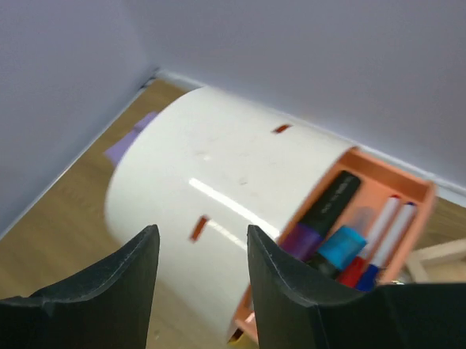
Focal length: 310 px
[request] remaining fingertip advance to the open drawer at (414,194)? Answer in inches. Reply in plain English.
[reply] In the gripper's forward direction, the gap from the tips to the open drawer at (414,194) measures 3.5 inches.
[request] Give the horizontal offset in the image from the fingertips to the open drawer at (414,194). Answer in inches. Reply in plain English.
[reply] Measured left/right from the fingertips, the open drawer at (414,194) sits 7.2 inches right.
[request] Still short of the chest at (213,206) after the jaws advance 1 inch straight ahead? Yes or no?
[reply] Yes
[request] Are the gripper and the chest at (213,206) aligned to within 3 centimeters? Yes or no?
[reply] No
